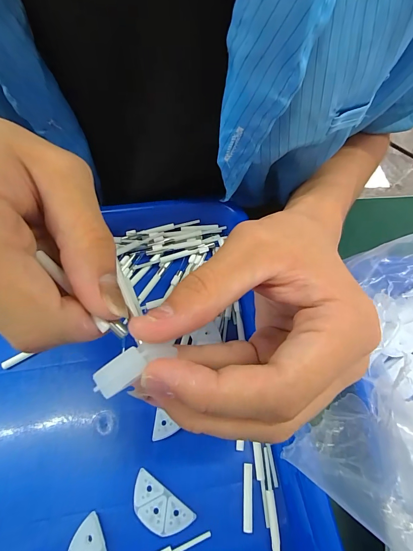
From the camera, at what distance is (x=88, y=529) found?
0.170 metres

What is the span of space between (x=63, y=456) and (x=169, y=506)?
7.3 cm

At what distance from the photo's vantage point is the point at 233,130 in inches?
6.48

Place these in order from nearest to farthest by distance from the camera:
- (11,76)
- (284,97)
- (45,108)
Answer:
1. (284,97)
2. (11,76)
3. (45,108)

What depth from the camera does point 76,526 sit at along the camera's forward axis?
0.563ft

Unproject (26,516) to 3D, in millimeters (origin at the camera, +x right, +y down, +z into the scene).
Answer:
(-103, 138, 174)

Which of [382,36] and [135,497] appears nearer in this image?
[382,36]

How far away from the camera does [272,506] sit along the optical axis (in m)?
0.180

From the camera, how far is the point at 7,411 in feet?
0.665

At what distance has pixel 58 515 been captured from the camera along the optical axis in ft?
0.574

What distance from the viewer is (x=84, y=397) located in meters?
0.211

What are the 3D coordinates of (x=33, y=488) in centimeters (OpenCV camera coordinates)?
(-10.3, 12.7, 18.2)

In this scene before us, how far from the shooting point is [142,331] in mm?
104

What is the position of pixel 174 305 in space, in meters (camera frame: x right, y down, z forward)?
(-0.011, 0.011, 0.110)

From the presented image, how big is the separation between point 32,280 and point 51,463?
15.1 cm

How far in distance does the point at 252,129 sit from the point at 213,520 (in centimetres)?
22.1

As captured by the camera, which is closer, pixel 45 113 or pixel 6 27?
pixel 6 27

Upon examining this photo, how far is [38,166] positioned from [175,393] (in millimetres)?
99

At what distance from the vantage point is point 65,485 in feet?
0.603

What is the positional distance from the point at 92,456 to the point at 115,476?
20 millimetres

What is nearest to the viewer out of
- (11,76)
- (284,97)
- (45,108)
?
(284,97)

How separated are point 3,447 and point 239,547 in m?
0.154

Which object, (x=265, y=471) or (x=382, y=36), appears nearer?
(x=382, y=36)
